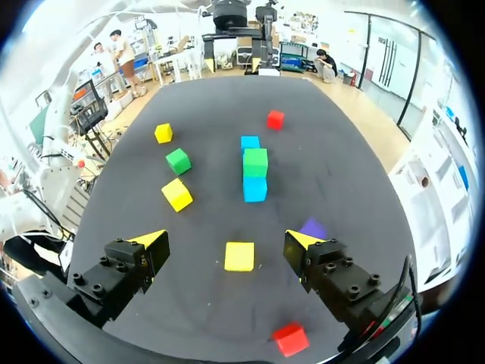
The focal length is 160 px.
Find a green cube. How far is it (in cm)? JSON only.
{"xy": [179, 162], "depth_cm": 25.4}
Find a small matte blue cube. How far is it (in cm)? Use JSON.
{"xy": [255, 186], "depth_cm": 21.2}
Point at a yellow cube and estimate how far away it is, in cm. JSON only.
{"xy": [179, 197], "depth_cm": 21.1}
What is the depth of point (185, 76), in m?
2.805
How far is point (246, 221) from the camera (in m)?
0.214
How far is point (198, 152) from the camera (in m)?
0.303
